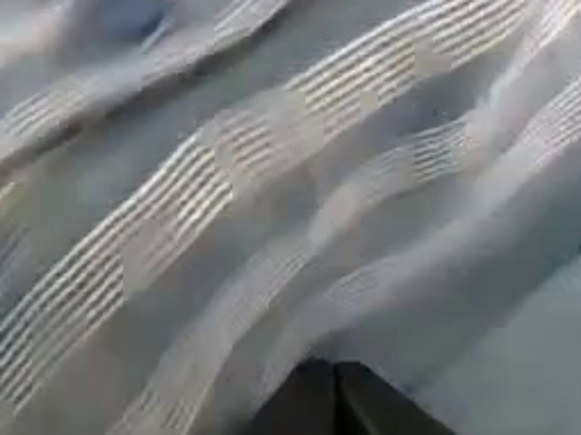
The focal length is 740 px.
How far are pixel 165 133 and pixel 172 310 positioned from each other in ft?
0.078

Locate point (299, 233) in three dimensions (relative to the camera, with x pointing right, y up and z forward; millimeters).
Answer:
(1, -2, 104)

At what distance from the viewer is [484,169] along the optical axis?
0.373 ft

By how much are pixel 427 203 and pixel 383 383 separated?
3.0 cm

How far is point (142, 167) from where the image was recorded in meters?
0.095

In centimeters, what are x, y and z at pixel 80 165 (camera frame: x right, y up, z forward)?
(-2.7, 0.7, 9.5)

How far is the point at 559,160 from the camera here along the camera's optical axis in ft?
0.385

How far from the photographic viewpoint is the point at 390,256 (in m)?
0.109

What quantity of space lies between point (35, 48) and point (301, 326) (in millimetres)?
52

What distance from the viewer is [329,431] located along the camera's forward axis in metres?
0.081

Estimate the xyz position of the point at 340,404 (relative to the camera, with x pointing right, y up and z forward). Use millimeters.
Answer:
(6, -23, 90)

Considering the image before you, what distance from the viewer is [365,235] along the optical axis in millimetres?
108

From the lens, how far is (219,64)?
0.341ft

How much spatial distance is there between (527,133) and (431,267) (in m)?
0.026

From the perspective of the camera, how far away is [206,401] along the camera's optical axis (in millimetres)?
95

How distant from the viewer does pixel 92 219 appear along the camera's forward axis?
91 millimetres

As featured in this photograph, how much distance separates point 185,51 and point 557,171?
6.0 cm
